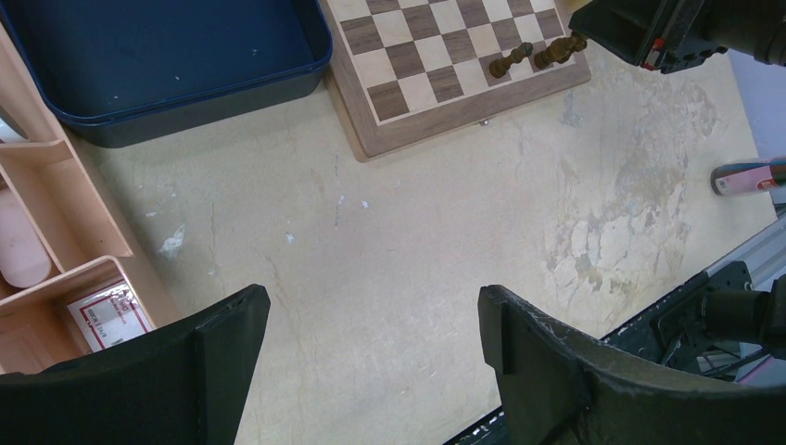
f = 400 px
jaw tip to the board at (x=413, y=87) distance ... 0.25 m
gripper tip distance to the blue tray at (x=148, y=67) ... 0.27 m
